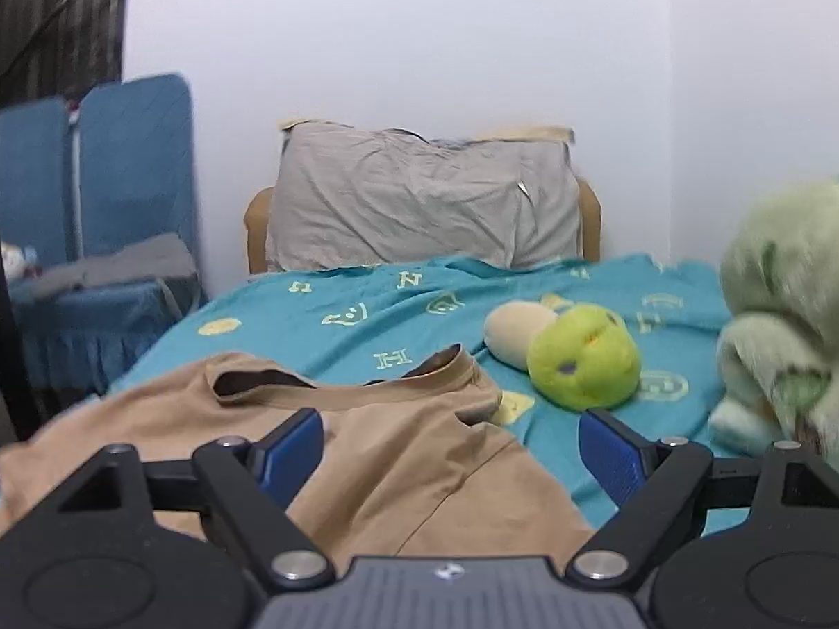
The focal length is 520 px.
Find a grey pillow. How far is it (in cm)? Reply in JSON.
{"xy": [356, 196], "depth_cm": 103.8}
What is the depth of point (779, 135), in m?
0.833
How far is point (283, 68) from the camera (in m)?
1.175
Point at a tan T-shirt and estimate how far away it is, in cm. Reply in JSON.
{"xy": [414, 475], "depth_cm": 33.3}
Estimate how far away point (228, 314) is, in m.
0.763
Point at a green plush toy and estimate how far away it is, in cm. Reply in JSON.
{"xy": [580, 356], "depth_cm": 49.8}
